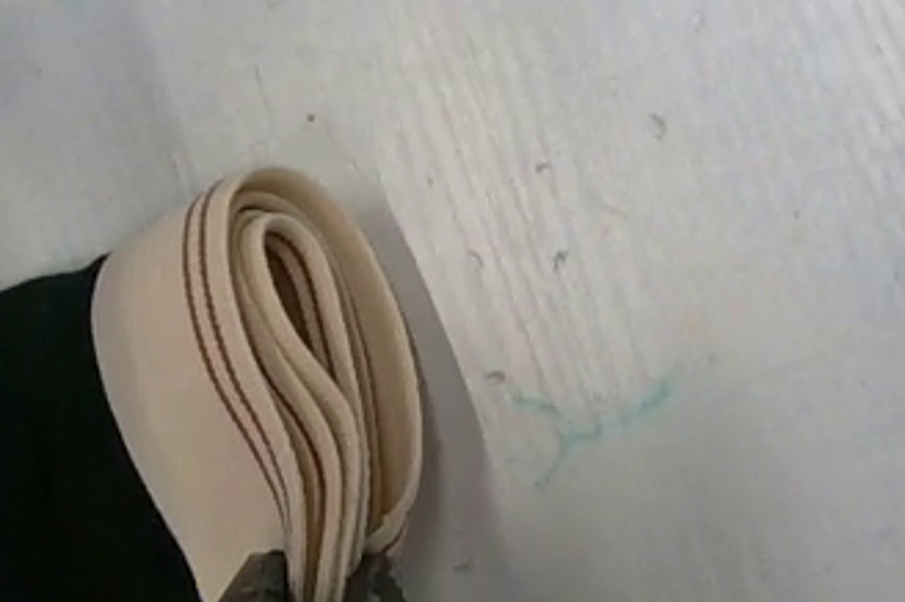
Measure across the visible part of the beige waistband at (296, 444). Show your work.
Physical size ≈ 4.1 cm
Endpoints: (160, 513), (417, 384)
Size in the image = √((417 − 160)² + (513 − 384)²) = 288 px
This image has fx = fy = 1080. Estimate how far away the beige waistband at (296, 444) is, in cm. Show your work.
Depth = focal length × physical size ÷ size in the image = 1080 × 4.1 ÷ 288 = 15.4 cm
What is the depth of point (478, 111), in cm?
16.5
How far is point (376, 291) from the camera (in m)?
0.156
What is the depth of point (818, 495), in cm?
15.3
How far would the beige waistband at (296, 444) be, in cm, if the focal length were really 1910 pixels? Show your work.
Depth = focal length × physical size ÷ size in the image = 1910 × 4.1 ÷ 288 = 27.2 cm
